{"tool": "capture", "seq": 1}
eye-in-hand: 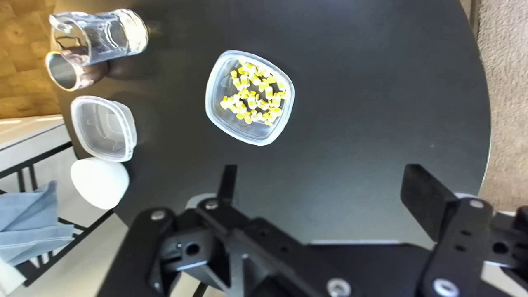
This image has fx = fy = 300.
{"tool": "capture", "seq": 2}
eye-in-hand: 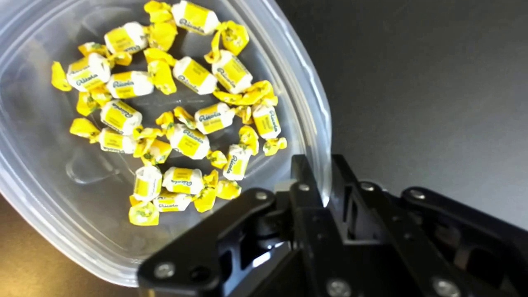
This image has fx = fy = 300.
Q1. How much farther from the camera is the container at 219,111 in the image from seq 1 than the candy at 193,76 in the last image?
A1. 19.7 inches

